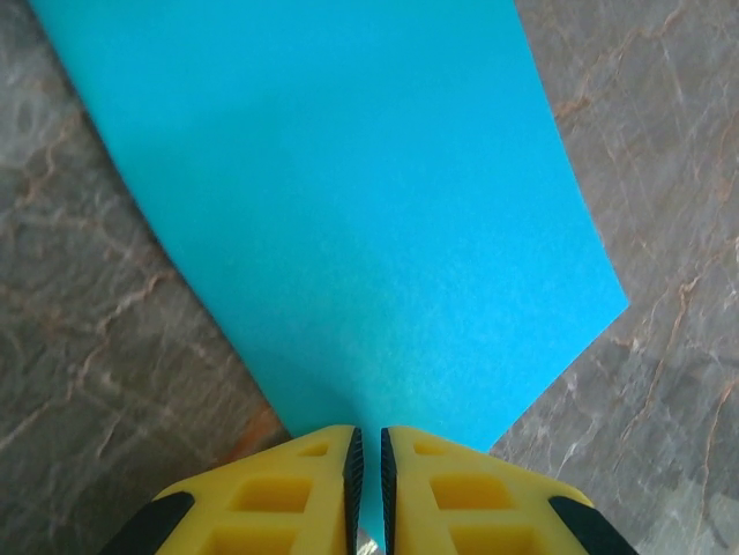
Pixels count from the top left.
| camera-to-spot at [200, 378] distance | 3.0 in |
| range to the spot at [184, 53] | 2.8 in |
| closest to lens, the spot at [424, 147] or the spot at [52, 130] | the spot at [52, 130] |
| camera depth of the spot at [252, 152] | 3.1 in |
| the spot at [368, 53] z distance from camera | 3.5 in |
| the spot at [142, 217] depth estimate | 2.8 in |
